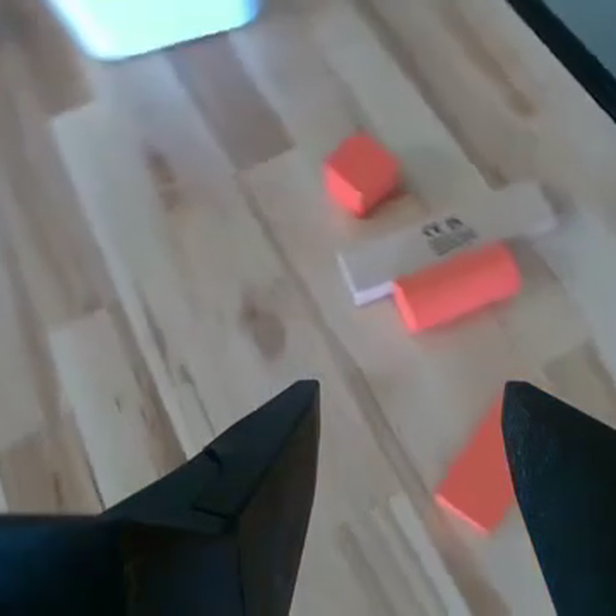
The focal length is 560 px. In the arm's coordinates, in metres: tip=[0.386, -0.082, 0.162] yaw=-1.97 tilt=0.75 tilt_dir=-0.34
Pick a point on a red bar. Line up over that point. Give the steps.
Red bar: pixel (481, 474)
Going straight down, the gripper lands at: (412, 491)
Gap right in the image: about 0.032 m
Gap up in the image: about 0.006 m
Image right, in the arm's axes = (cos(yaw), sin(yaw)) = (cos(-1.97), sin(-1.97)) = (-0.389, -0.921)
Image up, in the arm's axes = (-sin(yaw), cos(yaw)) = (0.921, -0.389)
Move = gap right * image right + gap up * image up = 0.032 * (-0.389, -0.921) + 0.006 * (0.921, -0.389) = (-0.007, -0.032) m
Goal = tip + move = (0.386, -0.082) + (-0.007, -0.032) = (0.379, -0.114) m
Distance to move = sqrt((-0.007)^2 + (-0.032)^2) = 0.033 m
Lined up already (within 0.02 m)? 0.033 >= 0.02, so no
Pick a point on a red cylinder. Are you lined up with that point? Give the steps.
Red cylinder: pixel (456, 284)
Going straight down, the gripper lands at: (412, 491)
Gap right in the image: about 0.025 m
Gap up in the image: about 0.097 m
Image right, in the arm's axes = (cos(yaw), sin(yaw)) = (cos(-1.97), sin(-1.97)) = (-0.389, -0.921)
Image up, in the arm's axes = (-sin(yaw), cos(yaw)) = (0.921, -0.389)
Move = gap right * image right + gap up * image up = 0.025 * (-0.389, -0.921) + 0.097 * (0.921, -0.389) = (0.080, -0.061) m
Goal = tip + move = (0.386, -0.082) + (0.080, -0.061) = (0.466, -0.143) m
Distance to move = sqrt(0.080^2 + (-0.061)^2) = 0.101 m
Lined up (within 0.02 m)? 0.101 >= 0.02, so no
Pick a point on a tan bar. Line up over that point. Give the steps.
Tan bar: pixel (444, 236)
Going straight down, the gripper lands at: (412, 491)
Gap right in the image: about 0.021 m
Gap up in the image: about 0.130 m
Image right, in the arm's axes = (cos(yaw), sin(yaw)) = (cos(-1.97), sin(-1.97)) = (-0.389, -0.921)
Image up, in the arm's axes = (-sin(yaw), cos(yaw)) = (0.921, -0.389)
Move = gap right * image right + gap up * image up = 0.021 * (-0.389, -0.921) + 0.130 * (0.921, -0.389) = (0.112, -0.070) m
Goal = tip + move = (0.386, -0.082) + (0.112, -0.070) = (0.498, -0.152) m
Distance to move = sqrt(0.112^2 + (-0.070)^2) = 0.132 m
Lined up already (within 0.02 m)? 0.132 >= 0.02, so no
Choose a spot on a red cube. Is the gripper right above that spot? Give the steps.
Red cube: pixel (361, 171)
Going straight down, the gripper lands at: (412, 491)
Gap right in the image: about -0.023 m
Gap up in the image: about 0.162 m
Image right, in the arm's axes = (cos(yaw), sin(yaw)) = (cos(-1.97), sin(-1.97)) = (-0.389, -0.921)
Image up, in the arm's axes = (-sin(yaw), cos(yaw)) = (0.921, -0.389)
Move = gap right * image right + gap up * image up = -0.023 * (-0.389, -0.921) + 0.162 * (0.921, -0.389) = (0.158, -0.042) m
Goal = tip + move = (0.386, -0.082) + (0.158, -0.042) = (0.544, -0.124) m
Distance to move = sqrt(0.158^2 + (-0.042)^2) = 0.163 m
Lined up (within 0.02 m)? 0.163 >= 0.02, so no
